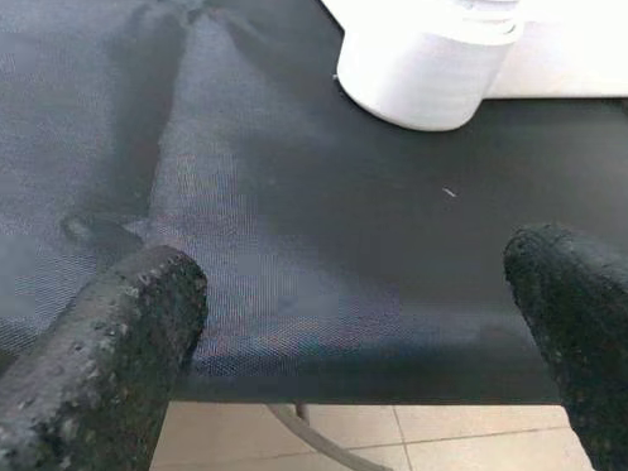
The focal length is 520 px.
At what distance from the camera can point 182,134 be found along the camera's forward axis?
0.16 meters

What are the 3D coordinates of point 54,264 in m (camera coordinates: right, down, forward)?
(-0.061, 0.007, 0.120)

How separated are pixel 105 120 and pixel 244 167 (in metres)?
0.04

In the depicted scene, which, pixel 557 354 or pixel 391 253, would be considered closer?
pixel 557 354

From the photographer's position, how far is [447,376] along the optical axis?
0.13 m

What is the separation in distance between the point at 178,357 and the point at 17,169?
82 mm

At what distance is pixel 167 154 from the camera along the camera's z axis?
0.15m

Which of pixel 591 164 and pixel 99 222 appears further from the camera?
pixel 591 164

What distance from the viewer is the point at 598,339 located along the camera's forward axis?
74 millimetres

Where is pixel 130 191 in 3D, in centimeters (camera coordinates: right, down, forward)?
(-5.0, -1.2, 13.9)

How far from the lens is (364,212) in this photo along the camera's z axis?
15.7 cm

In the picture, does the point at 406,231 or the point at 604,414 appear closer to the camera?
the point at 604,414

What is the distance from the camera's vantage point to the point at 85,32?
181 mm

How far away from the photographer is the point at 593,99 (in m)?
0.25

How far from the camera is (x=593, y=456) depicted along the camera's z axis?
7.6 centimetres

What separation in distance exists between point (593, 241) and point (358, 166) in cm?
9.8

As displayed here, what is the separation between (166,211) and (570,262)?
10.0cm

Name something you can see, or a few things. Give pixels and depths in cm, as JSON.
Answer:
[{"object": "metal frame leg", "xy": [339, 453], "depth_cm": 76.6}]
